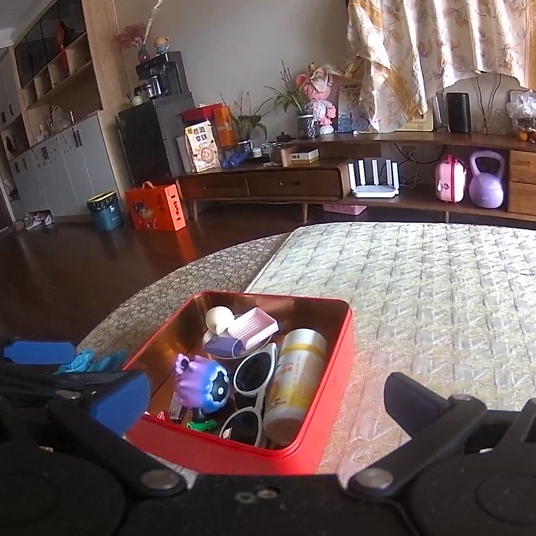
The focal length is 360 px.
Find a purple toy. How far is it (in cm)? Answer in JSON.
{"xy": [201, 378], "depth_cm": 30.1}
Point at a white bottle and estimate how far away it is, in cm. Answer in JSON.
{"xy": [299, 371], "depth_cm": 28.8}
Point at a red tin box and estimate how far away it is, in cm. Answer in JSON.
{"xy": [207, 453], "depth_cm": 24.3}
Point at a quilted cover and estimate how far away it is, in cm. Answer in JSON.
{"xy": [490, 312], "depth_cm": 37.5}
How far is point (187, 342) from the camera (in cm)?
40.7
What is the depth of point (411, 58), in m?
1.388
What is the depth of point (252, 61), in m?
1.933
